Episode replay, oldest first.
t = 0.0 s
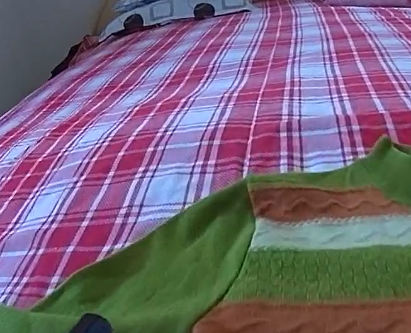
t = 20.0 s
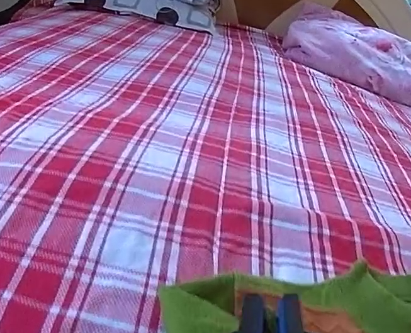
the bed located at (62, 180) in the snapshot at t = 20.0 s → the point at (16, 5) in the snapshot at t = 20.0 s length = 161 cm
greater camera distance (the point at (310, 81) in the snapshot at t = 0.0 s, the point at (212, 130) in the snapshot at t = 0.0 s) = The point at (310, 81) in the snapshot at t = 0.0 s
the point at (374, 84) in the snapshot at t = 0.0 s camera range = 54 cm
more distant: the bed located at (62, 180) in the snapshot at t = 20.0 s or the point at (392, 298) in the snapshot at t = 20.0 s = The bed located at (62, 180) in the snapshot at t = 20.0 s
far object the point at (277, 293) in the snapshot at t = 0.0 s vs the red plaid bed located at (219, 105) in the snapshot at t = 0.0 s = The red plaid bed located at (219, 105) in the snapshot at t = 0.0 s
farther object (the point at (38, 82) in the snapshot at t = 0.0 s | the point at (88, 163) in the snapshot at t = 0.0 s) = The point at (38, 82) in the snapshot at t = 0.0 s
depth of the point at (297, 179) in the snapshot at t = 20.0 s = 53 cm
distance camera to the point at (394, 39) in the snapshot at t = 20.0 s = 132 cm
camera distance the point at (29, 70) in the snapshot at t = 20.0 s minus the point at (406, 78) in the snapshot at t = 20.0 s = -55 cm
